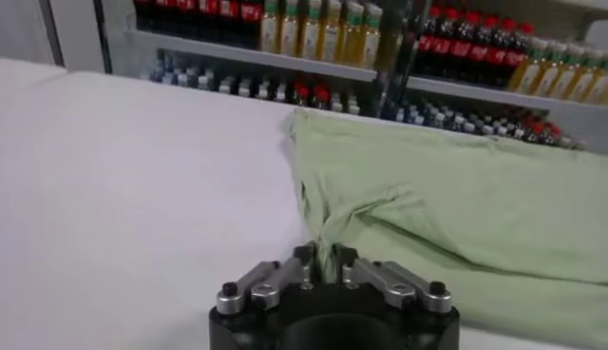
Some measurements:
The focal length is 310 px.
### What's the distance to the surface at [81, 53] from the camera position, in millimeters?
around 1685 mm

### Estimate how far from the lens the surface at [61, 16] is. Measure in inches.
around 62.1 in

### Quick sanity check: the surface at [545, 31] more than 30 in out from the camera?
yes

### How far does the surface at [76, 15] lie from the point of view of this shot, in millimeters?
around 1576 mm

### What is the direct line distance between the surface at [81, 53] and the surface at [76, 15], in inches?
around 7.6 in

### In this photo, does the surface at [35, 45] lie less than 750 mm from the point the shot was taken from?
no

